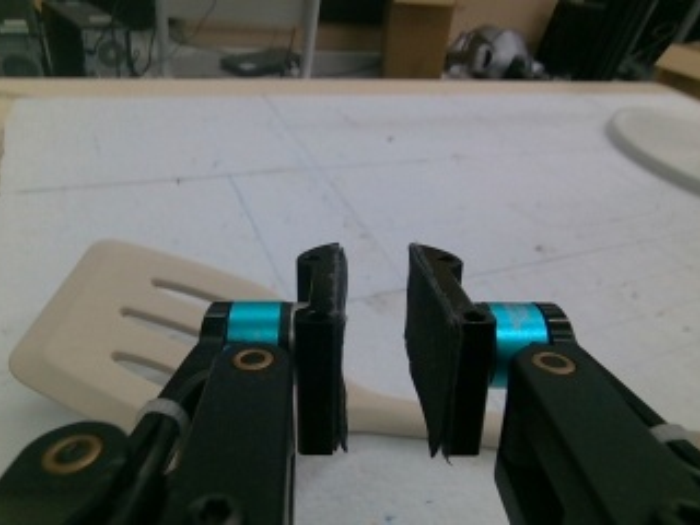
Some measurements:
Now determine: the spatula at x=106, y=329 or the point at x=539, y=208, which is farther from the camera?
point at x=539, y=208
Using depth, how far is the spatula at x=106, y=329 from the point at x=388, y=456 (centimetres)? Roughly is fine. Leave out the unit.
11
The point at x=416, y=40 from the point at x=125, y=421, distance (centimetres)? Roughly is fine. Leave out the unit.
244
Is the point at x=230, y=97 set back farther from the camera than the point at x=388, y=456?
Yes
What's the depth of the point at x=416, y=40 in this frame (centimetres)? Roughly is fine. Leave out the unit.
228
